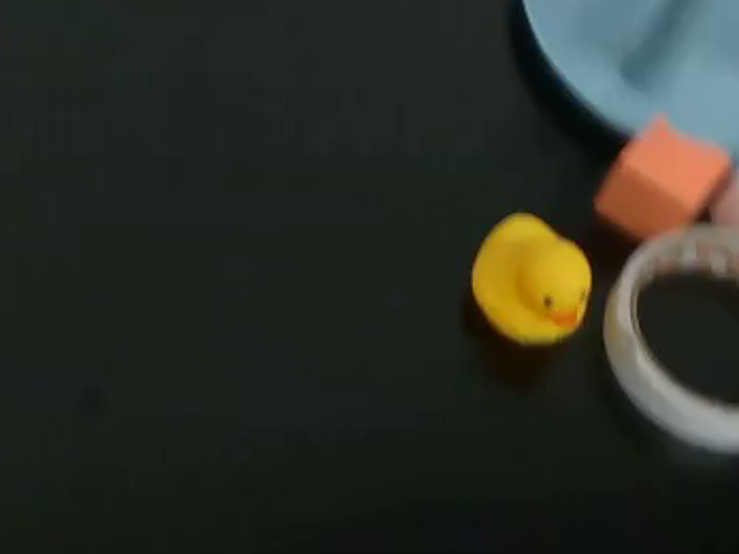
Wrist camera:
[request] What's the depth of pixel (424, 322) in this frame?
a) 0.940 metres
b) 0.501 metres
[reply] b
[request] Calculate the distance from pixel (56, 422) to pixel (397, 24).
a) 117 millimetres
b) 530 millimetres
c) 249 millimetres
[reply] c
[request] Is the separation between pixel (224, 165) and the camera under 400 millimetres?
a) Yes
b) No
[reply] b
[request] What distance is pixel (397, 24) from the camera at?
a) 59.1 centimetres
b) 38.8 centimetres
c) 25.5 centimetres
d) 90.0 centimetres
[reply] a
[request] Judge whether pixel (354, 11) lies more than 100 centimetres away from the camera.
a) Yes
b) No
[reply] b
